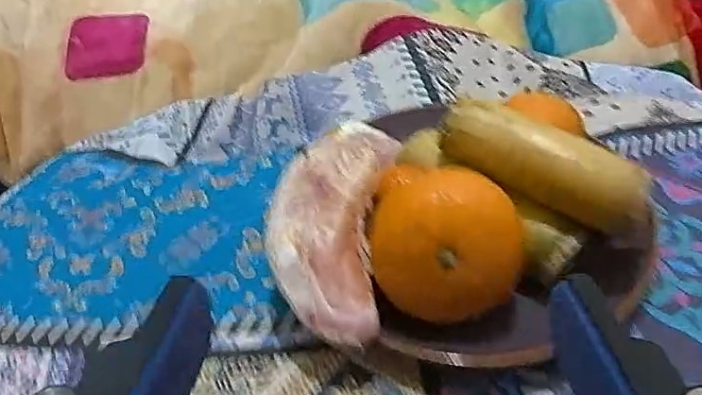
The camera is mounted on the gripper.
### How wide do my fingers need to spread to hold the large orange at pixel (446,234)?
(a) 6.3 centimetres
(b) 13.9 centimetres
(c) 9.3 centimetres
a

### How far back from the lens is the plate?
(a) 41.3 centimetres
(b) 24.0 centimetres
b

